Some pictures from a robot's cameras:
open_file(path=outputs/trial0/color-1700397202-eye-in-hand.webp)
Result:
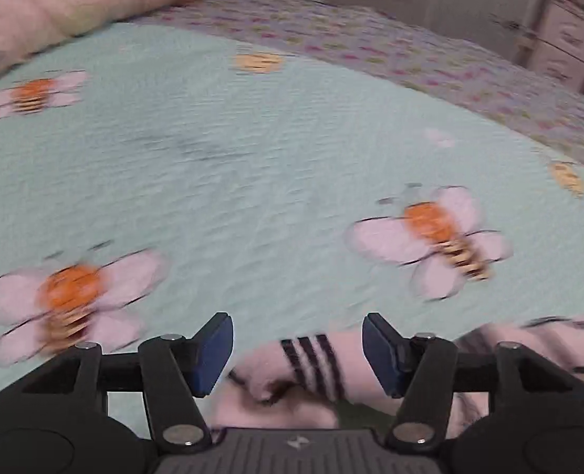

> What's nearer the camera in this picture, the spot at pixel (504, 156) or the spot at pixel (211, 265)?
The spot at pixel (211, 265) is closest.
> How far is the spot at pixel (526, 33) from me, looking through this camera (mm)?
The camera is 1620 mm from the spot at pixel (526, 33).
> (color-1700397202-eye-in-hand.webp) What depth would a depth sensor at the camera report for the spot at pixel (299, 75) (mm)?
Somewhere near 590 mm.
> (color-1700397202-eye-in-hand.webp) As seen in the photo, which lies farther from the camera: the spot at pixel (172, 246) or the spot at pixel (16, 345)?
The spot at pixel (172, 246) is more distant.
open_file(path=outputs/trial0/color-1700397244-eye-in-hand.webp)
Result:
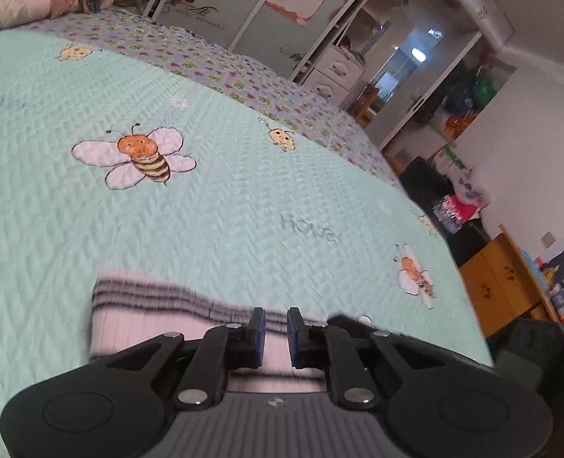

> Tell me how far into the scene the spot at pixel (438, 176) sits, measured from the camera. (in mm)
Looks like 1570 mm.
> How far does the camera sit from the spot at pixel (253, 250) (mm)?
It's roughly 337 mm from the lens.
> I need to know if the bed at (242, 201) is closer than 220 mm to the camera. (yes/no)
no
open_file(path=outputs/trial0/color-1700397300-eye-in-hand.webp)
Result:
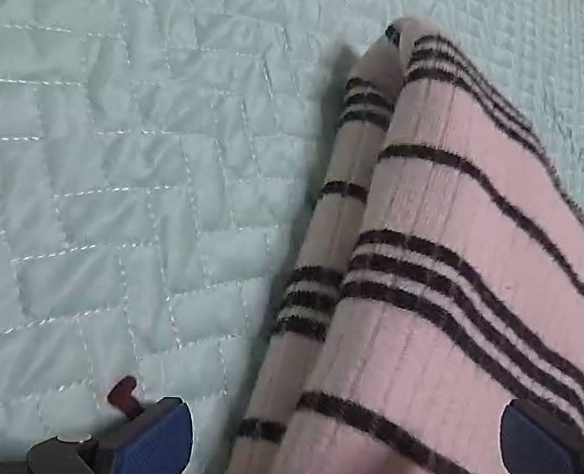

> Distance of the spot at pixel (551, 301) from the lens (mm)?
214 mm, roughly.
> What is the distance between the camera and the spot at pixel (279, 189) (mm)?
204 mm.
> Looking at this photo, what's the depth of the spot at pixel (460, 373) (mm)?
174 mm.
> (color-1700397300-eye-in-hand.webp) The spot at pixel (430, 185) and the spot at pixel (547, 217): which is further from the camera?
It would be the spot at pixel (547, 217).
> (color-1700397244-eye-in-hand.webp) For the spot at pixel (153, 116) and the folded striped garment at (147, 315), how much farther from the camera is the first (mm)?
That's about 259 mm.
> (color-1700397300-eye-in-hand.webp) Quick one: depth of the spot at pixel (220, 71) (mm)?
Close to 195 mm.
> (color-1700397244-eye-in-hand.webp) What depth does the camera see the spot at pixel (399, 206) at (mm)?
Maybe 794 mm.
